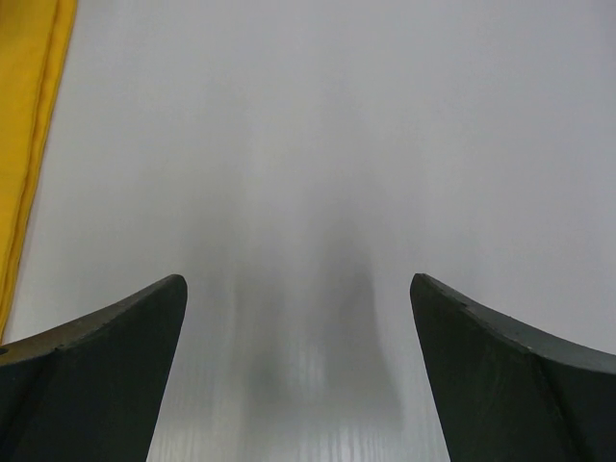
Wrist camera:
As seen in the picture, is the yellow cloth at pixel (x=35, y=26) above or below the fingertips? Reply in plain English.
The yellow cloth at pixel (x=35, y=26) appears above the fingertips in the picture.

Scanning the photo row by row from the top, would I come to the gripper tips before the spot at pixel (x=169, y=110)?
No.

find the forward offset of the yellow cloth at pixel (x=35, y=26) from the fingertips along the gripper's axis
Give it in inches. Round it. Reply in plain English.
The forward offset of the yellow cloth at pixel (x=35, y=26) from the gripper's fingertips along the gripper's axis is 6 in.

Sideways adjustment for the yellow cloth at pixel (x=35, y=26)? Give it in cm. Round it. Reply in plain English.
The sideways correction needed to align the end effector with the yellow cloth at pixel (x=35, y=26) is 15 cm to the left.

